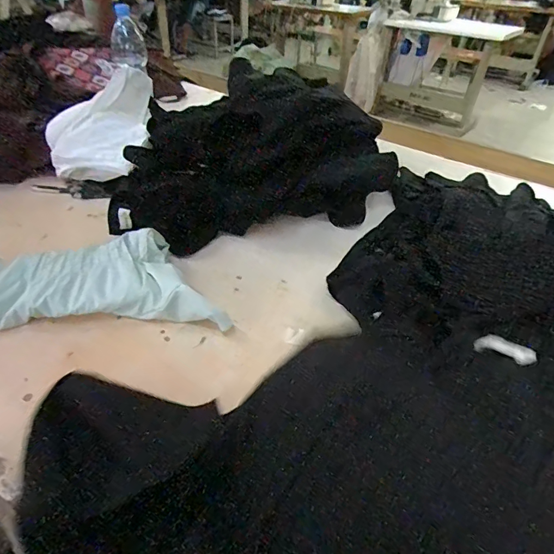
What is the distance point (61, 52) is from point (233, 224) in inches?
33.77

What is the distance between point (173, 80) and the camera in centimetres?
134.4

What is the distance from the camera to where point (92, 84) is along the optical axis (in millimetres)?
1288

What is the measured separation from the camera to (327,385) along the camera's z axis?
0.445 metres

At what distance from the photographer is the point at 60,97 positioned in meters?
1.203

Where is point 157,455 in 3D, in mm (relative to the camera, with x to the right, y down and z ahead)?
(-132, 196, 453)

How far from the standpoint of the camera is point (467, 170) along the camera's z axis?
3.287 feet

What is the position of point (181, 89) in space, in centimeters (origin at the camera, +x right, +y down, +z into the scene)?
(-33.1, -65.0, 140.6)

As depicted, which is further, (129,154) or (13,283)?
(129,154)

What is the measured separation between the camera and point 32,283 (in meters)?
0.619

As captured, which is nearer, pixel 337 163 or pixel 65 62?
pixel 337 163

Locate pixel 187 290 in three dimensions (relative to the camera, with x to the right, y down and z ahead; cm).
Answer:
(-13.2, 2.0, 60.1)

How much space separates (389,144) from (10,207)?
2.869ft

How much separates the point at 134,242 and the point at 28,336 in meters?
0.211

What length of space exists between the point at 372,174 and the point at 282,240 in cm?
26.3

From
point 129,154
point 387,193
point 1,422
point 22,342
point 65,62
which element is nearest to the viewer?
point 1,422

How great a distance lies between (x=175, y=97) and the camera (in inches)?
54.46

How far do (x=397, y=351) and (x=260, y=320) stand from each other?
0.808ft

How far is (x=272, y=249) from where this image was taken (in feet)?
2.607

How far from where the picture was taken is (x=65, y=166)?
0.876 meters

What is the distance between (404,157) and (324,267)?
441 millimetres

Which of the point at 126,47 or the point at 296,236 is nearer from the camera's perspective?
the point at 296,236

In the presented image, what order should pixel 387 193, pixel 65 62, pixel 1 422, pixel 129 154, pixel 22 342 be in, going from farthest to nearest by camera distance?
pixel 65 62 → pixel 387 193 → pixel 129 154 → pixel 22 342 → pixel 1 422
